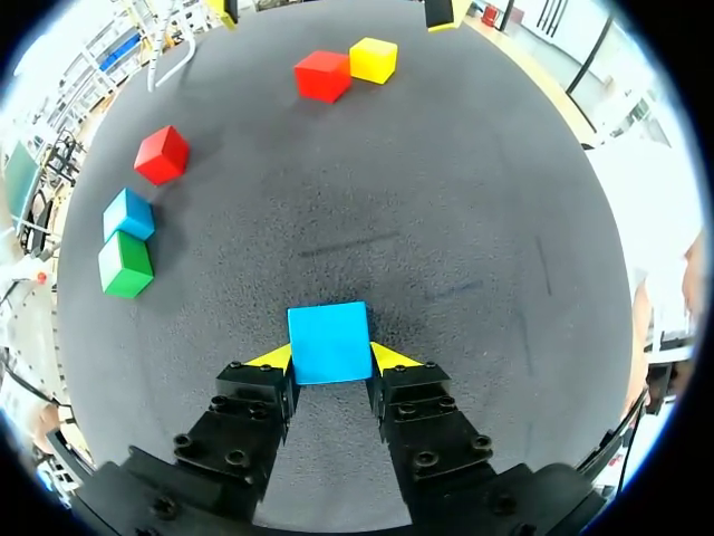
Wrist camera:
Q: Would you mind estimating how wide the blue cube at [328, 335] is?
(1) 0.18 m
(2) 0.10 m
(3) 0.03 m
(4) 0.05 m
A: 3
Q: How far away from the viewer does the blue cube at [328, 335] sit?
(1) 0.09 m
(2) 0.04 m
(3) 0.06 m
A: 1
